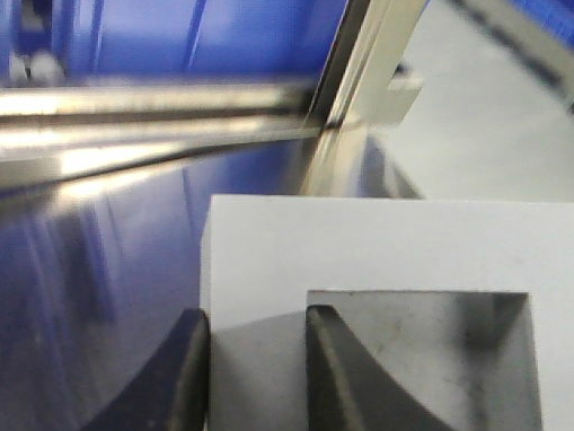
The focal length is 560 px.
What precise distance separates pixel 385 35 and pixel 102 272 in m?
0.345

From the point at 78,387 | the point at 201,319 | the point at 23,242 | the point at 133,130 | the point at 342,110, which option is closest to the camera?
the point at 201,319

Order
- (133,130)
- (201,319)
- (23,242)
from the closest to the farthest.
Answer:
1. (201,319)
2. (23,242)
3. (133,130)

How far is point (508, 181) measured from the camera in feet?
6.363

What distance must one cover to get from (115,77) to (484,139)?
1780 millimetres

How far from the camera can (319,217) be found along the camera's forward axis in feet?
0.387

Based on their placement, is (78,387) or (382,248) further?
(78,387)

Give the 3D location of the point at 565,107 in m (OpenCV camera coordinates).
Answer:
(1.138, -0.443, 2.355)

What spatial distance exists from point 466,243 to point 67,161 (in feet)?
1.433

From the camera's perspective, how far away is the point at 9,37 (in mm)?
464

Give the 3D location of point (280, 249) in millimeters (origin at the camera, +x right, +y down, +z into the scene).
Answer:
(-1, 7, 118)

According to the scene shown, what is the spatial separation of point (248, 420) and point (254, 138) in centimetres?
49.7

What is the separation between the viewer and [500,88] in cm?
235.1

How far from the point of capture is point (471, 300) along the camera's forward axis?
5.73 inches

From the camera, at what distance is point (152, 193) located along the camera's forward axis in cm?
50.7

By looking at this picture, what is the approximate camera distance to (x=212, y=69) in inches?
23.41

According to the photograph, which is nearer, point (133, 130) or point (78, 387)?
point (78, 387)

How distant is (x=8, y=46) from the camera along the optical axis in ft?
1.540

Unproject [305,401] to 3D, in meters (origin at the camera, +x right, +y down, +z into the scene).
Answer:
(0.004, 0.037, 0.114)

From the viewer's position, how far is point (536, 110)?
2306 mm

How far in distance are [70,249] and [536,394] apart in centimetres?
39.5

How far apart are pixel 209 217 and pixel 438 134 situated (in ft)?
6.590

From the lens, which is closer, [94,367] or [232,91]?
[94,367]
